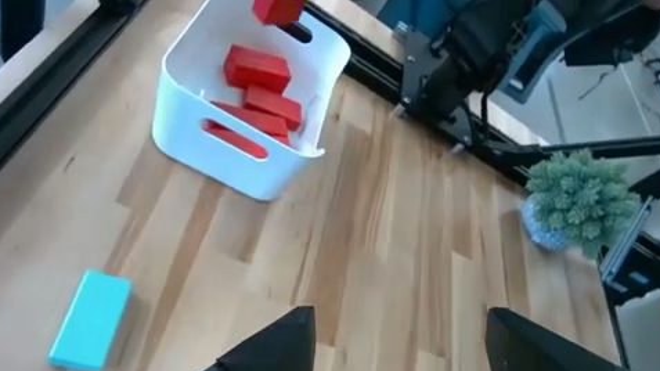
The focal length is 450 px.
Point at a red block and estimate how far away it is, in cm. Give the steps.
Location: (252, 67)
Endpoints: (224, 62), (290, 80)
Size in the image = √((290 − 224)² + (80 − 62)²) = 68 px
True size ≈ 6.7 cm
Distance from the camera = focal length × true size ÷ size in the image = 450 × 6.7 ÷ 68 = 44.3 cm
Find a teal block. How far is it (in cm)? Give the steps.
Location: (93, 319)
Endpoints: (73, 368), (110, 276)
Size in the image = √((110 − 73)² + (368 − 276)²) = 99 px
True size ≈ 6.2 cm
Distance from the camera = focal length × true size ÷ size in the image = 450 × 6.2 ÷ 99 = 28.2 cm
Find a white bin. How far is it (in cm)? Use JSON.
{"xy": [224, 25], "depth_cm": 44.9}
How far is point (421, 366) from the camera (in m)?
0.434
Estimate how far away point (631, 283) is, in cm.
88.1
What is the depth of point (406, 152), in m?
0.590
